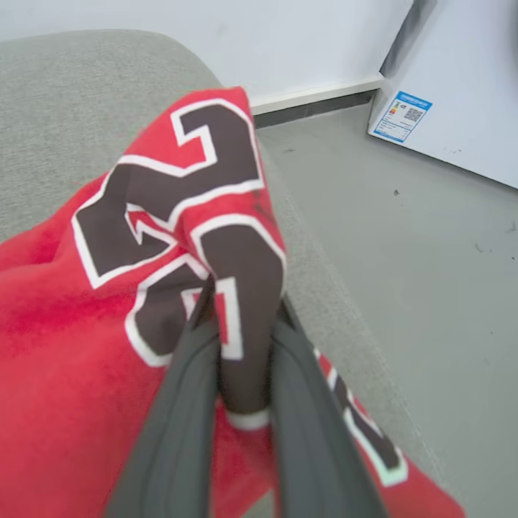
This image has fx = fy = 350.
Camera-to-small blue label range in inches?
Around 28.0 inches

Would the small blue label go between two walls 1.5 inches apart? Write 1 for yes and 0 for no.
0

